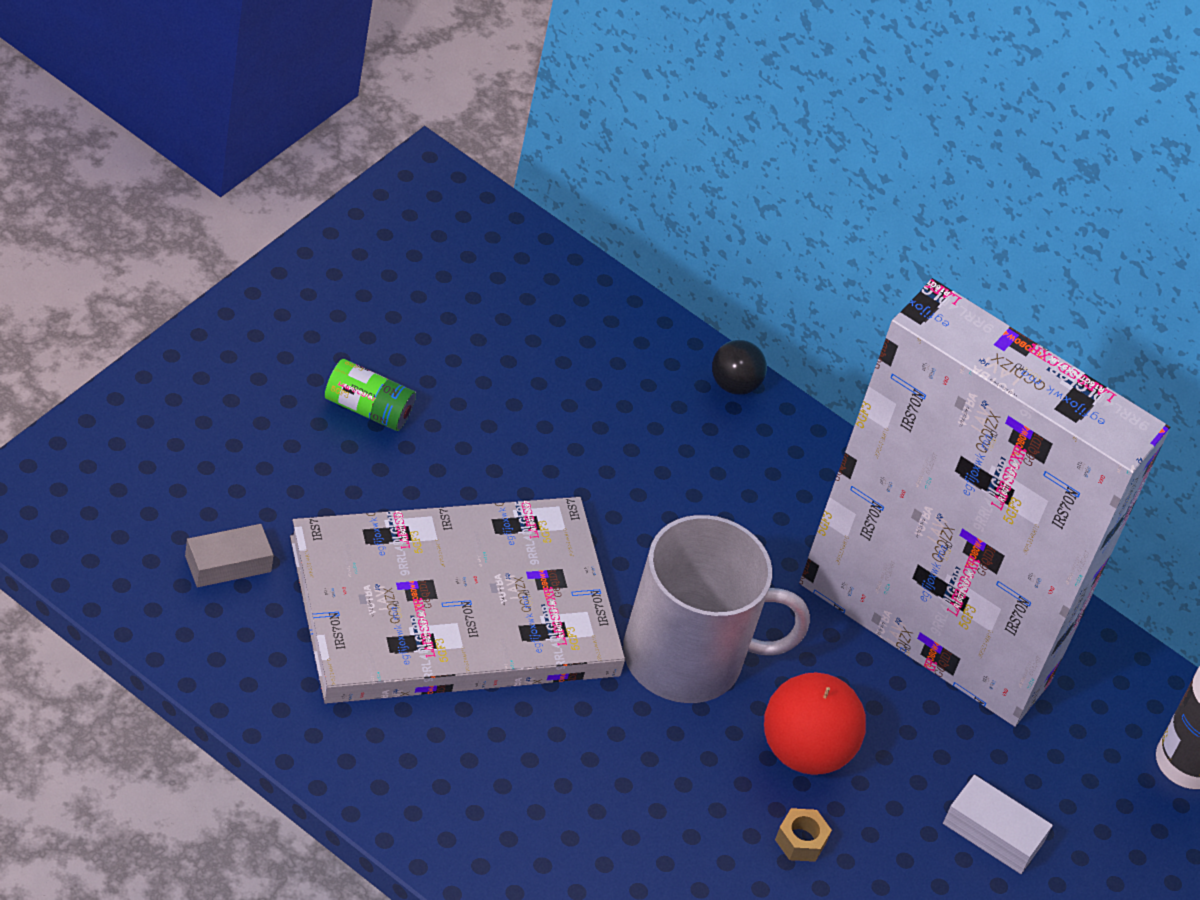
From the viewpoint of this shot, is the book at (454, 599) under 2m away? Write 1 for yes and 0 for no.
0
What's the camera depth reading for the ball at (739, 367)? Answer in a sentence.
The distance between the lens and the ball at (739, 367) is 2.53m.
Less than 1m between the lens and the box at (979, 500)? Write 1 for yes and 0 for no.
0
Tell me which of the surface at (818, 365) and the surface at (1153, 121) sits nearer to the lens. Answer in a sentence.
When the surface at (818, 365) and the surface at (1153, 121) are compared by distance to the camera, the closer is the surface at (1153, 121).
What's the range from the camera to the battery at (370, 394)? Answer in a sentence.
The camera sees the battery at (370, 394) at a depth of 2.47m.
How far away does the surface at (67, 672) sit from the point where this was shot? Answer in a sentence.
The surface at (67, 672) sits 3.42m from the camera.
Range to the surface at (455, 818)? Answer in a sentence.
Judging by eye, the surface at (455, 818) is 2.28m from the camera.
